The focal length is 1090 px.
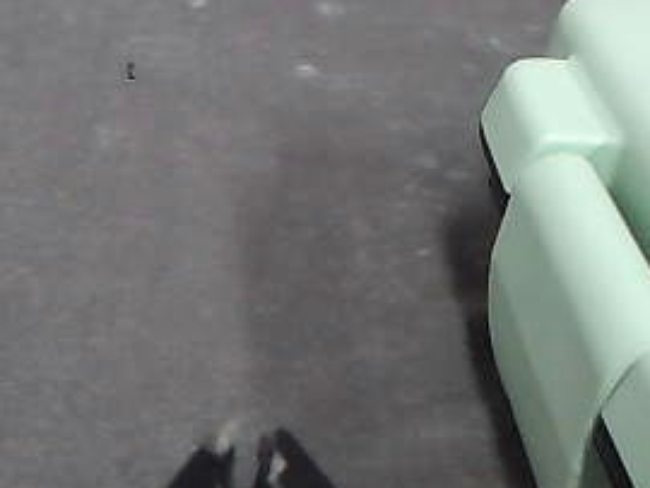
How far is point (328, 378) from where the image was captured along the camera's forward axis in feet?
1.061

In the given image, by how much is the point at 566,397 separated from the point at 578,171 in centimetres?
6.0

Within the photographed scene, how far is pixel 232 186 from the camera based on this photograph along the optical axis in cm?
40.1

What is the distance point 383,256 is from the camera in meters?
0.376

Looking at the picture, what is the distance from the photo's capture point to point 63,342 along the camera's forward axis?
322mm

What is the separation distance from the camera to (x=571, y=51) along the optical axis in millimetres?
324

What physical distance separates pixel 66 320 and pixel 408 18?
0.278 meters

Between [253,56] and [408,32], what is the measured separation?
0.082m

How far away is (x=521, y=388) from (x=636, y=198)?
0.059 metres

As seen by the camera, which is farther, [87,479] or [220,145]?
[220,145]

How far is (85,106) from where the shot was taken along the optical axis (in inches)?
17.23

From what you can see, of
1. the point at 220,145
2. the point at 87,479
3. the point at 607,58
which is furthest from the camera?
the point at 220,145

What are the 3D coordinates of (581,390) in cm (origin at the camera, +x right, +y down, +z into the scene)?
(5.5, 3.2, 24.2)

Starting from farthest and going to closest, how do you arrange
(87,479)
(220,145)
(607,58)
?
(220,145) → (607,58) → (87,479)

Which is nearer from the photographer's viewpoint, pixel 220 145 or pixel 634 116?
pixel 634 116

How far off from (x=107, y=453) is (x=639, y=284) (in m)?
0.142

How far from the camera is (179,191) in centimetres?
39.4

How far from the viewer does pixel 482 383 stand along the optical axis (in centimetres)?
33.0

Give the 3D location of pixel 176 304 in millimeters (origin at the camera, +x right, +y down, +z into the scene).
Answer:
(-47, 19, 343)

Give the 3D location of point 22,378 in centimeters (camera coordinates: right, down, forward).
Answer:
(-8.6, 3.8, 30.8)

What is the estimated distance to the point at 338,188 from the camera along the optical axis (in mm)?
407

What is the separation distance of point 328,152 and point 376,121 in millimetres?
34

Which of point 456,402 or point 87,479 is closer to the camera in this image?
point 87,479
